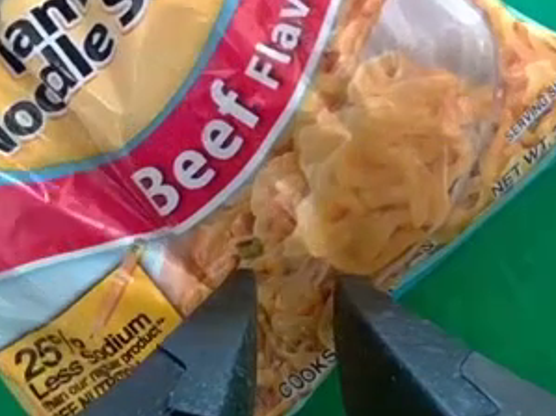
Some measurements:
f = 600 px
- Find the distance between the point at (x=209, y=285) and the camera. Measure in cm.
- Measured from the camera, the point at (x=209, y=285) is 10.7 cm away.
- Determine whether the point at (x=471, y=402) or the point at (x=480, y=257) is closer to the camera.
- Comparing the point at (x=471, y=402) and the point at (x=480, y=257), the smaller distance from the camera belongs to the point at (x=471, y=402).
- I want to know how far the point at (x=307, y=229) is from the camera. Measure in cm.
- From the lens, the point at (x=307, y=229) is about 10.6 cm away.
- Depth reading at the point at (x=471, y=181) (cm)?
- The camera depth at the point at (x=471, y=181) is 10.9 cm.
- How far away from the viewer does the point at (x=311, y=162) sit (cm)?
- From where the picture was taken, the point at (x=311, y=162) is about 10.6 cm away.
- Estimate how far from the lens the point at (x=506, y=69) is. Measure in cm.
- The point at (x=506, y=69) is at a depth of 10.9 cm.
- dist the point at (x=471, y=181) to the point at (x=506, y=69) (cm)?
- The actual distance between the point at (x=471, y=181) and the point at (x=506, y=69) is close to 2.1 cm.
